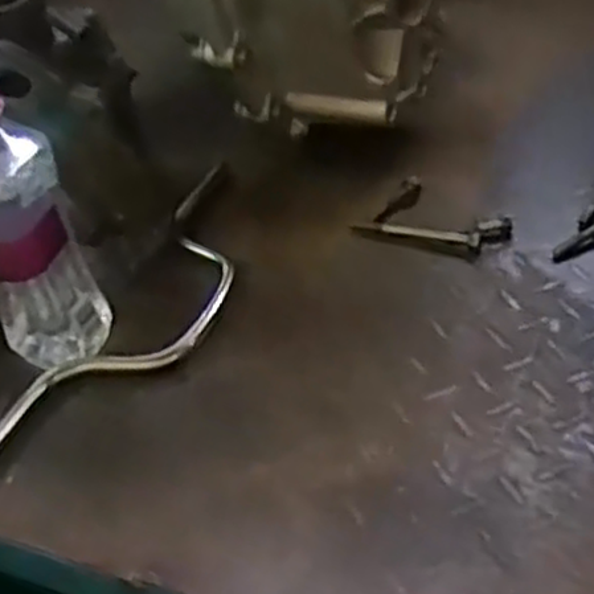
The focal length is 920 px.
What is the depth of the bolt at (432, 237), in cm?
67.7
